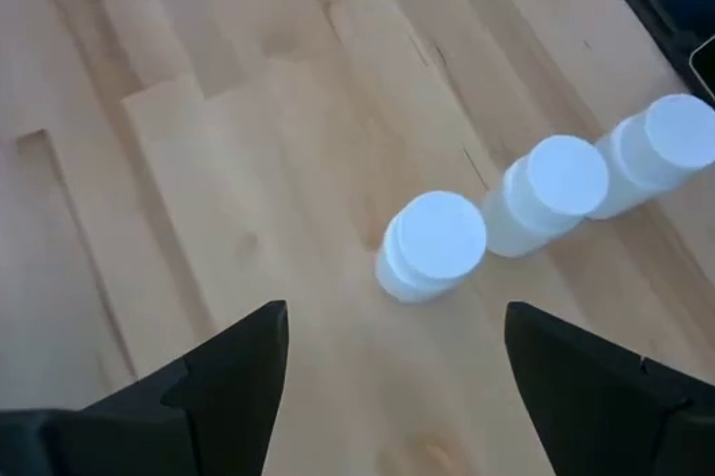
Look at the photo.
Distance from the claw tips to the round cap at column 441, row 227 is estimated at 7.4 centimetres.
